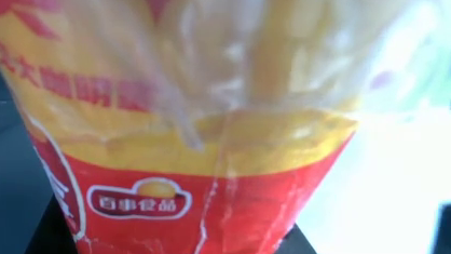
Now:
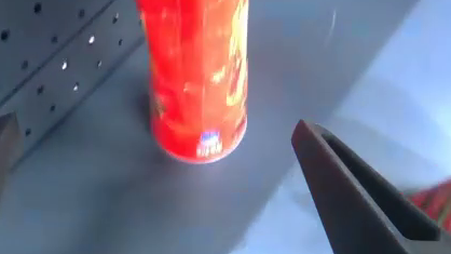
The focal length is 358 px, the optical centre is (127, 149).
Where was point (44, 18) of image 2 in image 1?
out of view
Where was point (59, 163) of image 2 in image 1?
out of view
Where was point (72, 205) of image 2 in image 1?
out of view
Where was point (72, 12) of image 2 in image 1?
out of view
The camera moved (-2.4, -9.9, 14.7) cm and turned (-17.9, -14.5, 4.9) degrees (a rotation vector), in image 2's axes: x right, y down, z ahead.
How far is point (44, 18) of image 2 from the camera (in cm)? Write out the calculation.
Match in image 1: out of view, so can't triangulate
Estimated depth ~ 20.4 cm
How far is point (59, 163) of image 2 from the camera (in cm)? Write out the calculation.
Match in image 1: out of view, so can't triangulate
Estimated depth ~ 25.3 cm
